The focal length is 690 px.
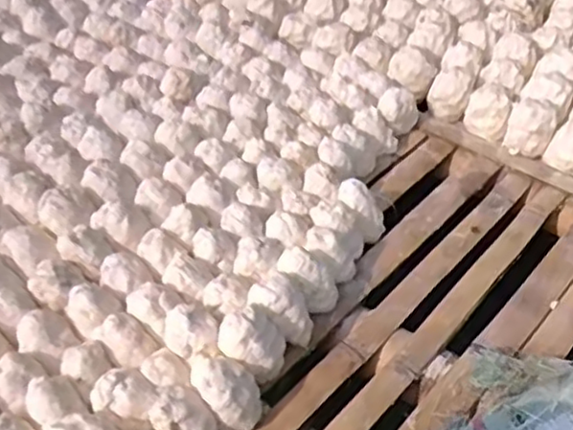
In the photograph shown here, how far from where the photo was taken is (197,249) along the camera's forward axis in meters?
0.87

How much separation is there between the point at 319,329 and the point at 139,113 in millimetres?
455

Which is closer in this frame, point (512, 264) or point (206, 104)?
point (512, 264)

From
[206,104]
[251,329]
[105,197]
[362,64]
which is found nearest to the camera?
[251,329]

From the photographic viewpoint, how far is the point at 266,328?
0.77 meters

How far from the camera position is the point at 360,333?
87.0cm

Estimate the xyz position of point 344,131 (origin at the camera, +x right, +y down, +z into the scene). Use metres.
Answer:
(0.091, -0.127, 1.070)

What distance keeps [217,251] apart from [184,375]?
0.18 metres

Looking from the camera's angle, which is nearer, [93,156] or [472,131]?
[93,156]

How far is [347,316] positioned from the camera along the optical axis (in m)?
0.90

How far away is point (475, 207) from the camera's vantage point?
106.1 cm

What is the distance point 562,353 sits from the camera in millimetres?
849

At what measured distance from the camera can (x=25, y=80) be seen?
3.729 ft

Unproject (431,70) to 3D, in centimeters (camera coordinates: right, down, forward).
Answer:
(25.3, -25.0, 120.6)

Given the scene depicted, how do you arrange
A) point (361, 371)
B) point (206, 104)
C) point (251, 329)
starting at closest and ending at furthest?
1. point (251, 329)
2. point (361, 371)
3. point (206, 104)

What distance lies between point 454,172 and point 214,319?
20.56 inches

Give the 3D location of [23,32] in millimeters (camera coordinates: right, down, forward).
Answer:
(-446, -309, 1220)

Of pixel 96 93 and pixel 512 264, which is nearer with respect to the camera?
pixel 512 264

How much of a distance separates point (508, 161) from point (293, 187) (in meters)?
0.38

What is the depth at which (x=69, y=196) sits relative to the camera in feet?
2.96

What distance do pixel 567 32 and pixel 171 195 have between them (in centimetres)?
83.3

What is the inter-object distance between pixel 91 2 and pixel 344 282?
2.574 feet

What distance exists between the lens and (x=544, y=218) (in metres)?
1.04
